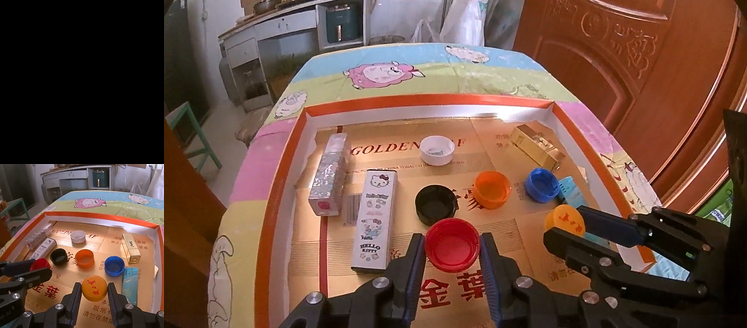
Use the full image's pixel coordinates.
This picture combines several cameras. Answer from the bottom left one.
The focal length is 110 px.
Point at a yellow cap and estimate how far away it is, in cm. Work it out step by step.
Pixel: (94, 288)
Endpoints: (94, 275), (94, 302)
Apparent size = 302 - 275 = 27 px
Actual size: about 3.0 cm
Depth = focal length * actual size / apparent size = 110 * 3.0 / 27 = 12.2 cm
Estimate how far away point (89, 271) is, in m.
0.170
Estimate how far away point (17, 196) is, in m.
1.677
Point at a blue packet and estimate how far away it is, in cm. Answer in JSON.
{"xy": [129, 286], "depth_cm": 13.8}
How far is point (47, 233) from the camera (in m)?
0.237
